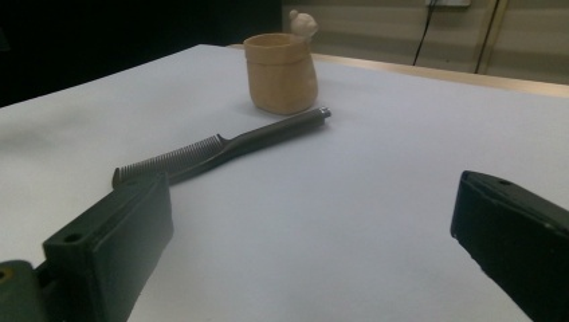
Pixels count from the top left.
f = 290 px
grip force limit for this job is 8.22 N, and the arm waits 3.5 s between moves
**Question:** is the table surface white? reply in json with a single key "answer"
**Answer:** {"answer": "yes"}

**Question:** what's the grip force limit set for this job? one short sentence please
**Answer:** the grip force limit is 8.22 N.

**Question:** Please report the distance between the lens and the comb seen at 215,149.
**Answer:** From where the picture was taken, the comb seen at 215,149 is about 28 cm away.

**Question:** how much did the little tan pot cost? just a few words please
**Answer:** can't tell from the photo

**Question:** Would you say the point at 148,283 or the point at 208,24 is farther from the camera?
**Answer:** Between the point at 208,24 and the point at 148,283, the one that lies farther from the camera is the point at 208,24.

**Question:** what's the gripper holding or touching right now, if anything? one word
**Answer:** nothing

